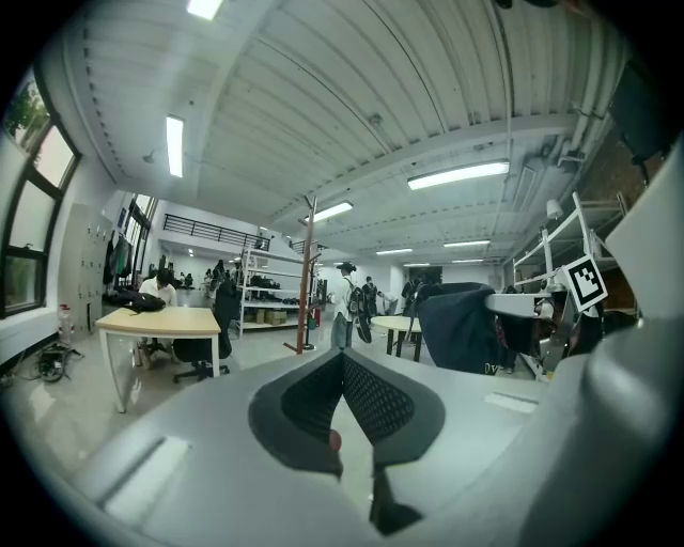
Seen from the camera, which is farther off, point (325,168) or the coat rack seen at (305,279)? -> point (325,168)
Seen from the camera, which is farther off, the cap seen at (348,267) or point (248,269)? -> point (248,269)
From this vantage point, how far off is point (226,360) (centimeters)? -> 186.4
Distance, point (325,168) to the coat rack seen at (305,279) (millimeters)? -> 2058
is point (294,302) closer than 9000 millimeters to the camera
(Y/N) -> Y
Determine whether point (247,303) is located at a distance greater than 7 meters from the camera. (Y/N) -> N
